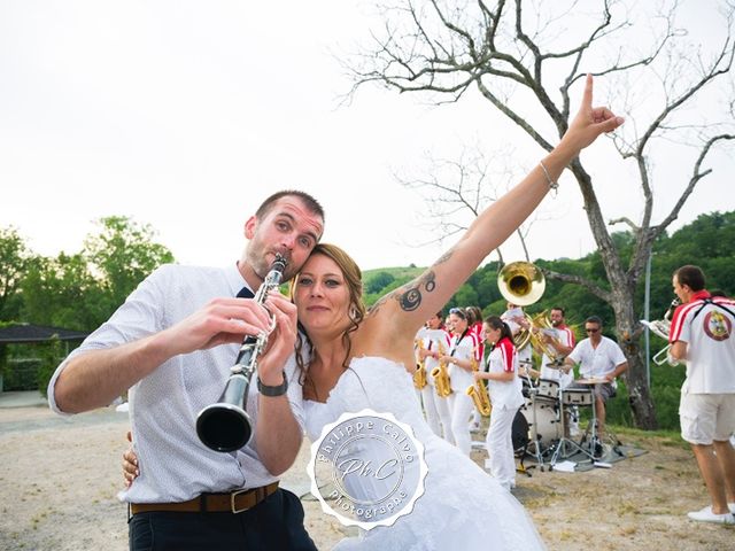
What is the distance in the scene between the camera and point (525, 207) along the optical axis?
2.31 m

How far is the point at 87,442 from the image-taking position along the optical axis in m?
12.7

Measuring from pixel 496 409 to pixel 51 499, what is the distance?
7.35 metres

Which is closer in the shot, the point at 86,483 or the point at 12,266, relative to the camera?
the point at 86,483

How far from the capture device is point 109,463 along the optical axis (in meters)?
10.6

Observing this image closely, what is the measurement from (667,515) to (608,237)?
352 inches

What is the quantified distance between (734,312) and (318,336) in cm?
625

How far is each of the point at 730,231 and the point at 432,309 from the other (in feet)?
113

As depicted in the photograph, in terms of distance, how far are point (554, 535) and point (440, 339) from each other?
5.81 m

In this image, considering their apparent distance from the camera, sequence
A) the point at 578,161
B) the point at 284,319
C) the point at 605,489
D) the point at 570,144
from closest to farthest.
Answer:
the point at 284,319
the point at 570,144
the point at 605,489
the point at 578,161

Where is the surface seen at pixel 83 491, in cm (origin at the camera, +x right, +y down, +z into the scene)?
(-484, 369, 866)

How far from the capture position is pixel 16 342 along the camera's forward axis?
25.8 meters

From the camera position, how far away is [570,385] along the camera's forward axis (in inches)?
435

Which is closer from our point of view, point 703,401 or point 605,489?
point 703,401

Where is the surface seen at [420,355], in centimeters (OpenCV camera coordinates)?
(115, 172, 1094)

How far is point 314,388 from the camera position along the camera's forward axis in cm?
234

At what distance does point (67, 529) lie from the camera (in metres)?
6.91

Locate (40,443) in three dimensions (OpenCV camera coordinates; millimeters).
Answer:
(-8222, 4234, 12805)

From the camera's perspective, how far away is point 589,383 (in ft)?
34.8

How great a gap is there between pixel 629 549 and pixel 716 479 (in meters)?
1.55

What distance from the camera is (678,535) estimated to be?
20.5ft

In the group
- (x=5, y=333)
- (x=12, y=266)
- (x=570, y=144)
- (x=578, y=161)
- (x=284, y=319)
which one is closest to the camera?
(x=284, y=319)

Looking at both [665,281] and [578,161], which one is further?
[665,281]
